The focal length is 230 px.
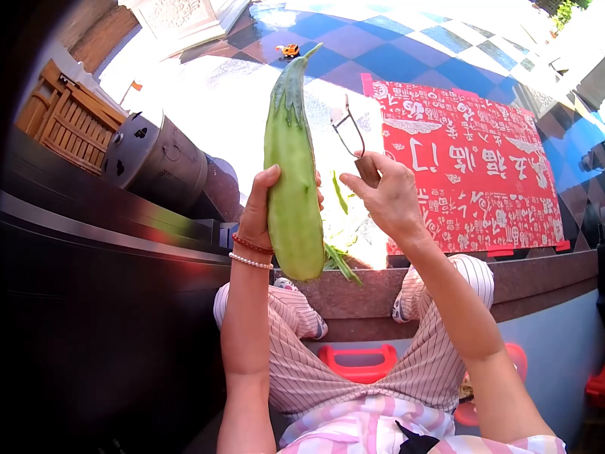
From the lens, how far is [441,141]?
2.597 feet

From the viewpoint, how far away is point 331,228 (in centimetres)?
77.7

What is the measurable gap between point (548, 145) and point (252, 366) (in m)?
1.717

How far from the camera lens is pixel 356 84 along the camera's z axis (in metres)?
0.908

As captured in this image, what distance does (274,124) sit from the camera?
0.243 meters

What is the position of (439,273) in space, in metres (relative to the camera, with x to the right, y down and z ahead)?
(0.149, 0.053, 0.221)

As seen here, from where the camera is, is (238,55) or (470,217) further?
(238,55)

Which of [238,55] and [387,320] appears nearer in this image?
[387,320]

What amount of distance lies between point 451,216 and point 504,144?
549mm

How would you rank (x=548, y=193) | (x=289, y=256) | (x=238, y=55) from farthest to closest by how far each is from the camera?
(x=238, y=55)
(x=548, y=193)
(x=289, y=256)

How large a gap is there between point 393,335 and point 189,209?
0.891 metres

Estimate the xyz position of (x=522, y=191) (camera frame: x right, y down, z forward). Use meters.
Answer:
(0.984, -0.175, 0.698)

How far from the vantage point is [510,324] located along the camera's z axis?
1.969 feet

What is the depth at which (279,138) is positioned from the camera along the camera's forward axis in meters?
0.242

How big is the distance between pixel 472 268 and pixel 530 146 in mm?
1151

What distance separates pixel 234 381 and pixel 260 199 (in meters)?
0.248

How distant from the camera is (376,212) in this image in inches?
9.49

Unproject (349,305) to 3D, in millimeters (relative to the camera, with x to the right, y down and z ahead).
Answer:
(142, 248, 693)

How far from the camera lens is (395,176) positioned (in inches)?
9.06

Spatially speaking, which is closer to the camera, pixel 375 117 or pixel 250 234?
pixel 250 234

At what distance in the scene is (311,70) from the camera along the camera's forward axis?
0.972 meters

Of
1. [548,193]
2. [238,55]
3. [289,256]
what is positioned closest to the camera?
[289,256]

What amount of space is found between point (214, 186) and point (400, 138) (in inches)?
30.58
